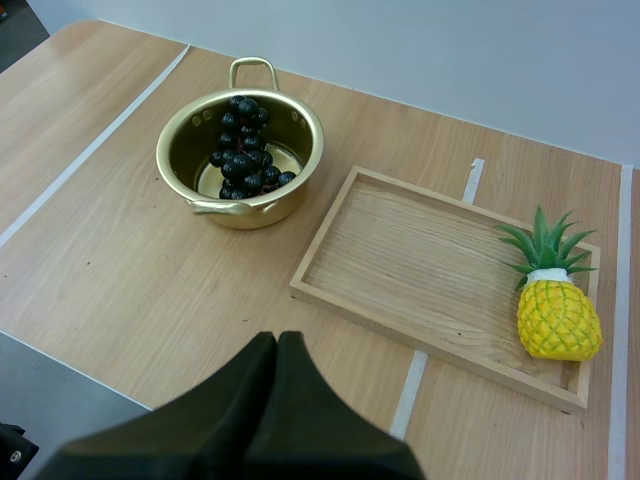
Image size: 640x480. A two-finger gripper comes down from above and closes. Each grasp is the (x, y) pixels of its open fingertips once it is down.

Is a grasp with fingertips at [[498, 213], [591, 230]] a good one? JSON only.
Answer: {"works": false, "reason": "off_balance"}

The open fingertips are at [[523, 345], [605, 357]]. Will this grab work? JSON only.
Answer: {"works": false, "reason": "off_balance"}

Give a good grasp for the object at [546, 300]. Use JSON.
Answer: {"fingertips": [[505, 286], [595, 288]]}

